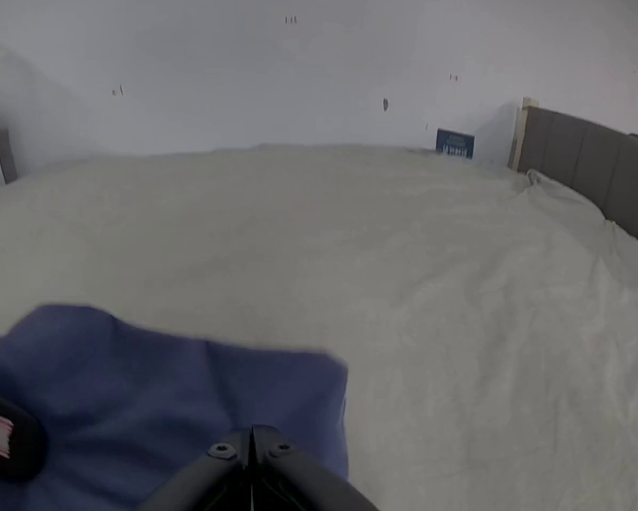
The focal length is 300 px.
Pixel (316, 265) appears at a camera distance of 31.4 centimeters.
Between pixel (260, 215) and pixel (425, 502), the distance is 36.9 centimeters.
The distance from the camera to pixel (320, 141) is 108.3 centimeters.
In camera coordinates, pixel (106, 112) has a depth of 90.1 centimeters.
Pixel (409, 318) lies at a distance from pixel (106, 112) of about 124.4 centimeters.
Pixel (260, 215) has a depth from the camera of 41.0 centimeters.
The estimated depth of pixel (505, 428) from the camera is 17.1 centimeters.
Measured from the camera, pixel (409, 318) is 26.0 centimeters away.
